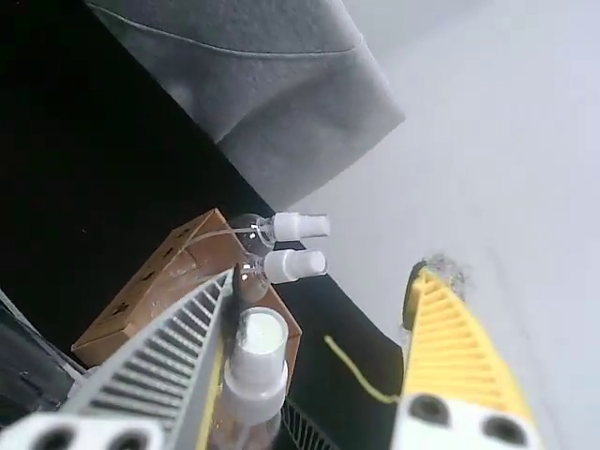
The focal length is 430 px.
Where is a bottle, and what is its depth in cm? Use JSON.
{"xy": [284, 227], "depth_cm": 32.3}
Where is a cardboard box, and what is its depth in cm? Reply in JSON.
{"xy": [188, 267], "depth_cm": 36.6}
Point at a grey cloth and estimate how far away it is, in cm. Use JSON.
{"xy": [279, 79], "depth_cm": 42.6}
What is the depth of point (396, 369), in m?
0.736
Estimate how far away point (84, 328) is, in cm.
27.7
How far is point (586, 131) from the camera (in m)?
0.787
